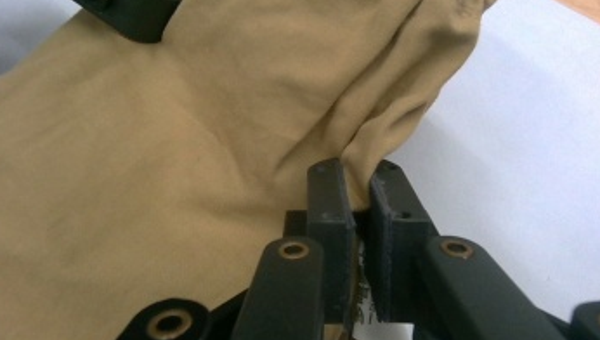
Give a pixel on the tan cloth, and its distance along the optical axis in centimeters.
(158, 169), 12.4cm

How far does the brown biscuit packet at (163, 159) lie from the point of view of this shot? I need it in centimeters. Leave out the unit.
no brown biscuit packet in view

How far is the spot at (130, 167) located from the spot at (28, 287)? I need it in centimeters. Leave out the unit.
4.2

